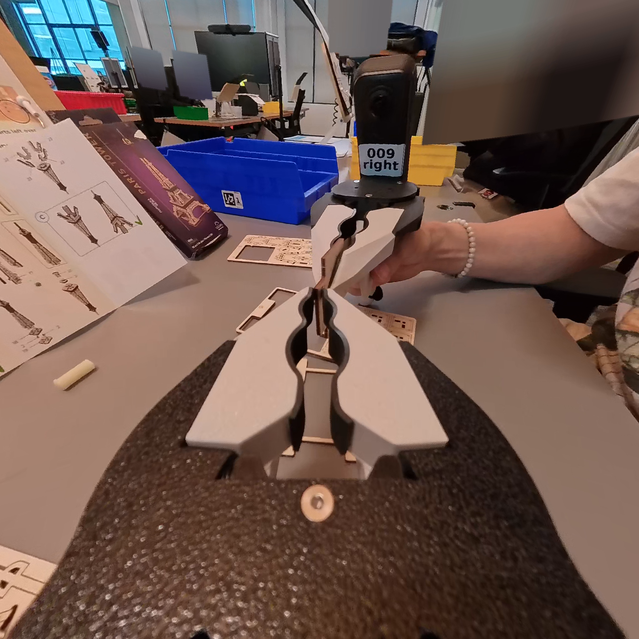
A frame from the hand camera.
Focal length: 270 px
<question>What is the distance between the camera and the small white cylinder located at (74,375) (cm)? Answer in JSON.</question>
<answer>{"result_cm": 21.3}</answer>
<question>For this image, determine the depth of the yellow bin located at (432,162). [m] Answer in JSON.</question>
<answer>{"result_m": 0.743}</answer>
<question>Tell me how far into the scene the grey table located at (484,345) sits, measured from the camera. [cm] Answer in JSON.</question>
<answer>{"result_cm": 26.3}</answer>
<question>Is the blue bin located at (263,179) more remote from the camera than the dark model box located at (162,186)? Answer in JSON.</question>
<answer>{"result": true}</answer>
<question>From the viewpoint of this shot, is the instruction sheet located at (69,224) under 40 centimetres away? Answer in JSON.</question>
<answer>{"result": true}</answer>
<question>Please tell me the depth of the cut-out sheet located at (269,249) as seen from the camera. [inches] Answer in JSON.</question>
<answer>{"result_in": 16.3}</answer>
